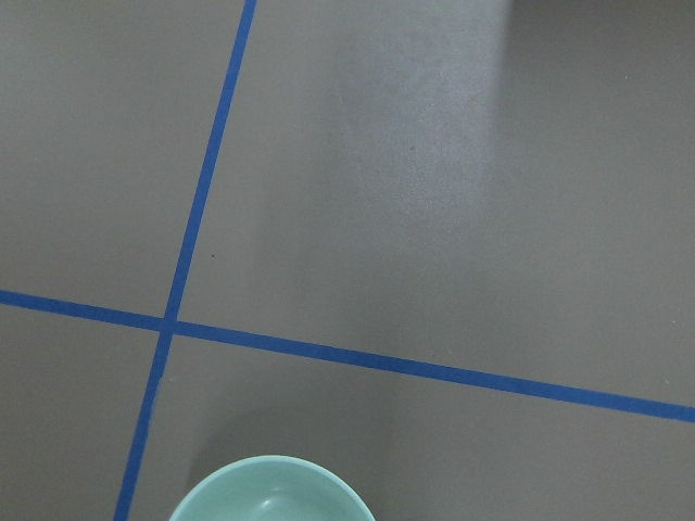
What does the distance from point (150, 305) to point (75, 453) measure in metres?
0.115

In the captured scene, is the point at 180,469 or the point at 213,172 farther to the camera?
the point at 213,172

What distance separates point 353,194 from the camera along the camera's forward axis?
1.263 feet

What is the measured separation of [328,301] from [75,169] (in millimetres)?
230

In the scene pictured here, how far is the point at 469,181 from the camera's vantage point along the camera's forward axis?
38.2 centimetres

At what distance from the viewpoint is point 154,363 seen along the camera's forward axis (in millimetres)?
365

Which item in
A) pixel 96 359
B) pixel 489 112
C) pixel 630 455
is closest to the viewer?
pixel 630 455

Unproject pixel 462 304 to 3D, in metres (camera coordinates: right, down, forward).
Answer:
(0.083, 0.033, 0.364)

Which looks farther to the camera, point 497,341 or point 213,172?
point 213,172

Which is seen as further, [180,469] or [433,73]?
[433,73]

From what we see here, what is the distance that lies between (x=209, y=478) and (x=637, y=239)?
0.336 meters

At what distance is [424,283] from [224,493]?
0.631 ft

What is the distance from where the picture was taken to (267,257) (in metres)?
0.378

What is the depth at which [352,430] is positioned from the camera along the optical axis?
1.146 feet

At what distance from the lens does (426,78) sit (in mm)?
402

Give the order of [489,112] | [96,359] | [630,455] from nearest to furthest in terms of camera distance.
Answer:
[630,455], [96,359], [489,112]

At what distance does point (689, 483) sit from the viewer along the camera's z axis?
33.2cm

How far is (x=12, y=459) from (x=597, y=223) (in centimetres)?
45.8

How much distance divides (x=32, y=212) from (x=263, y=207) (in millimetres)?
184

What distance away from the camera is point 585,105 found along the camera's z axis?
1.283 feet

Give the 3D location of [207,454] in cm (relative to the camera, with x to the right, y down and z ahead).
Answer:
(-9.8, 13.7, 35.1)

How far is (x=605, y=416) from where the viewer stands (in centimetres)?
34.3

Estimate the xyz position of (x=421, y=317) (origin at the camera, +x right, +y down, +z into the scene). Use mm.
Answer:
(54, 43, 363)
